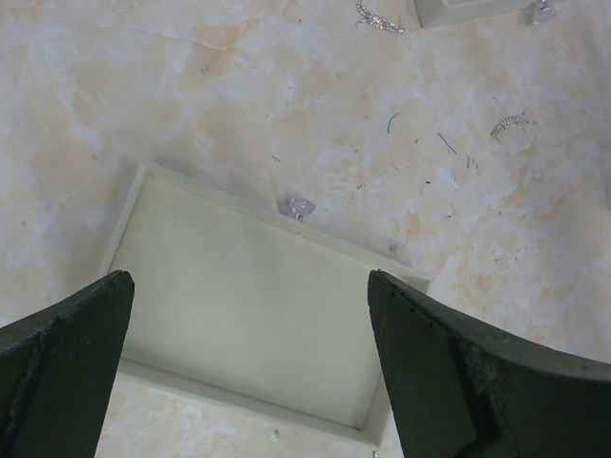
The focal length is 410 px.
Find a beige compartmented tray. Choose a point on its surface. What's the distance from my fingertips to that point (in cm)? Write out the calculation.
Where the fingertips would meet: pixel (248, 282), depth: about 14.9 cm
Beige compartmented tray: pixel (251, 334), depth: about 29.9 cm
Forward = object depth - fingertip depth = 29.9 - 14.9 = 15.0 cm
Right of the fingertips: about 0.2 cm
Down from the fingertips: about 5.7 cm
Straight-line distance = sqrt(forward^2 + right^2 + down^2) = sqrt(15.0^2 + 0.2^2 + 5.7^2) = 16.0 cm
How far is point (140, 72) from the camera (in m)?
0.290
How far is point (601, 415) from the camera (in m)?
0.051
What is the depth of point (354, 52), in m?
0.329
